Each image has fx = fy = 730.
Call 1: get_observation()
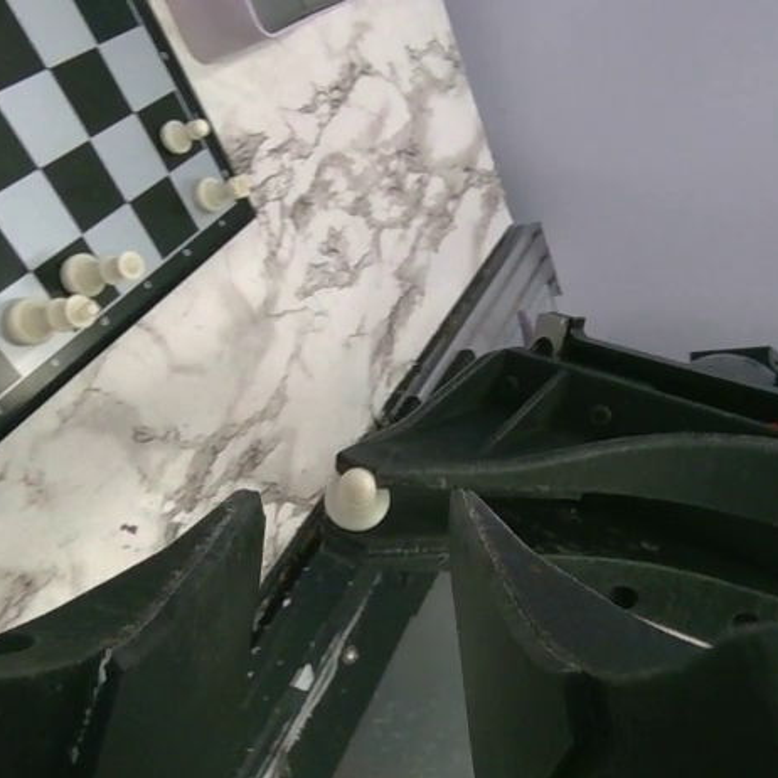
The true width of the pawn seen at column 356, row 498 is 1.6 centimeters.
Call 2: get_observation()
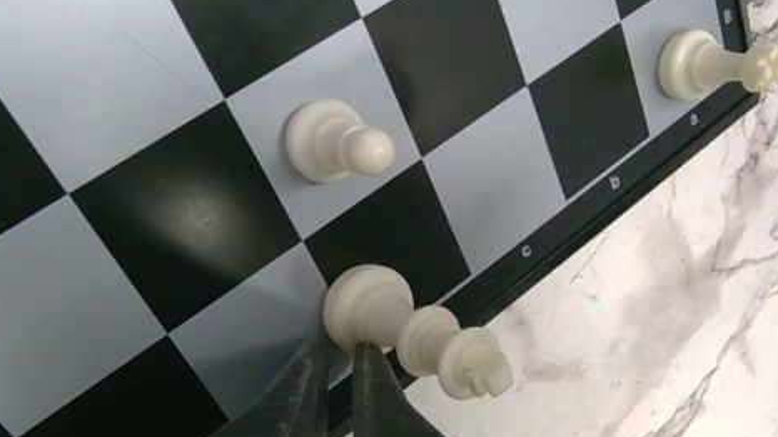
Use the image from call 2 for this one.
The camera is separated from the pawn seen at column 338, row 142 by 12.9 centimeters.
